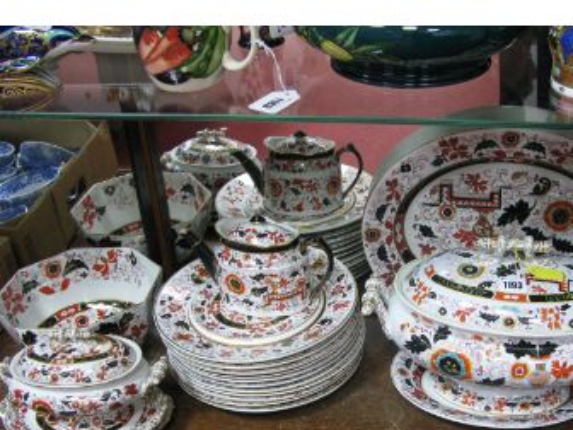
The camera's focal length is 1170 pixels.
Checking the green painted dish located at column 410, row 53 against the floral painted plate located at column 503, row 200, the farther from the camera turns out to be the floral painted plate.
A straight line from the floral painted plate located at column 503, row 200 to the teapot located at column 300, row 176 would be 0.3 m long.
Out of the teapot located at column 300, row 176 and the tureen lid located at column 510, row 290, the one further from the camera is the teapot.
